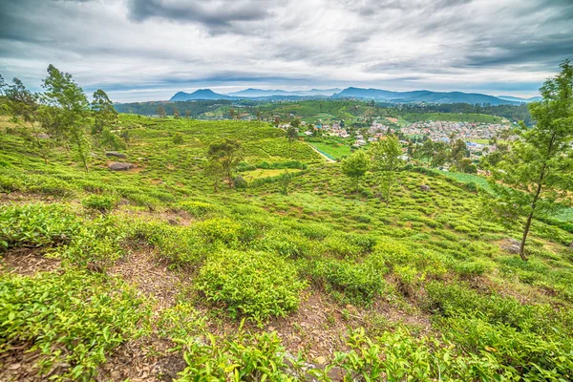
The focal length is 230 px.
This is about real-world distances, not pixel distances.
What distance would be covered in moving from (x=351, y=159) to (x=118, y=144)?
52909 mm

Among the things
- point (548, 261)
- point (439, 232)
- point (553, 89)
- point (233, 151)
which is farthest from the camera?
point (233, 151)

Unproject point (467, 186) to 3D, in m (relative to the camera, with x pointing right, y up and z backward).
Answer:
(28.82, 0.68, -37.06)

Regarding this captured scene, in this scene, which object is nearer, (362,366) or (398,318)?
(362,366)

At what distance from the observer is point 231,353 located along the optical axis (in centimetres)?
334

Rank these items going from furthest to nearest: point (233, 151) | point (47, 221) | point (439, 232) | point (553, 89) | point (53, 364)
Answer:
1. point (233, 151)
2. point (439, 232)
3. point (553, 89)
4. point (47, 221)
5. point (53, 364)

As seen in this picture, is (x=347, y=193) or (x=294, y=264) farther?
(x=347, y=193)

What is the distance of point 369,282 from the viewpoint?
6.89 meters

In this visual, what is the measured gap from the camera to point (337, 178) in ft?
149

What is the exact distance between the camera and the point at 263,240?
921cm

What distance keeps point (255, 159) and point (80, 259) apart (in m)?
56.6

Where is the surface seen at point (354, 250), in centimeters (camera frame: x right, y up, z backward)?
(294, -257, -1002)

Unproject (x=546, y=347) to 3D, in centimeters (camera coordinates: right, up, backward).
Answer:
(412, -247, -368)

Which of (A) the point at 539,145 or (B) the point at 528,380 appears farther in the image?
(A) the point at 539,145

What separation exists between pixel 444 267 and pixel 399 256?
162 cm

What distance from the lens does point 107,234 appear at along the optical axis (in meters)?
6.64

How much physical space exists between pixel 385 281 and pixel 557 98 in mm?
12955

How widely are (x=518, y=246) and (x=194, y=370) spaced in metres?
24.1

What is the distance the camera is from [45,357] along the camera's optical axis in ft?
9.59

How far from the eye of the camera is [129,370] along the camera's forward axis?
334cm

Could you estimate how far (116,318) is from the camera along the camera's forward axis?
355cm

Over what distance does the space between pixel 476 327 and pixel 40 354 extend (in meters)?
7.35

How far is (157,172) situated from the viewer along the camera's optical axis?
138 ft
